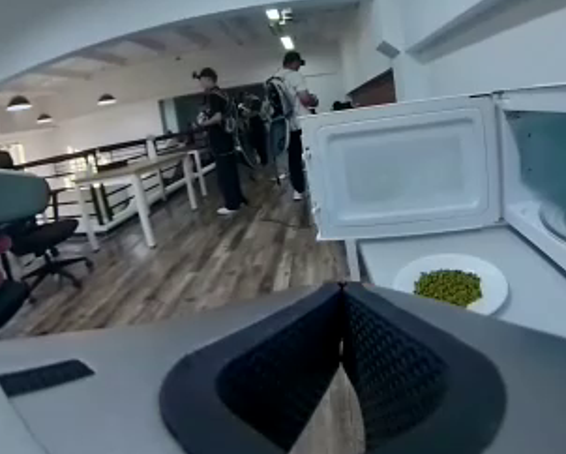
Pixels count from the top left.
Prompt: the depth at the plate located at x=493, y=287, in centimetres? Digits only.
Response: 31.0

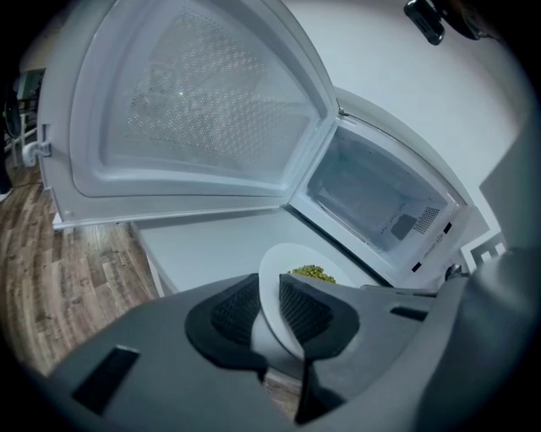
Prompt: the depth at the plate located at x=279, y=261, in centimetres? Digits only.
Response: 13.9

